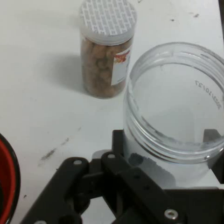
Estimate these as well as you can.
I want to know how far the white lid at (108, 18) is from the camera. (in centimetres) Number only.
30.7
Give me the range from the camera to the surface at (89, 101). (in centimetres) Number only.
39.4
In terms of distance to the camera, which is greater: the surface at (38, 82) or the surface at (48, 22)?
surface at (48, 22)
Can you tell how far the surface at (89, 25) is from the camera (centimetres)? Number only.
30.1
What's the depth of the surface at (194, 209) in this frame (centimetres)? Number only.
10.6
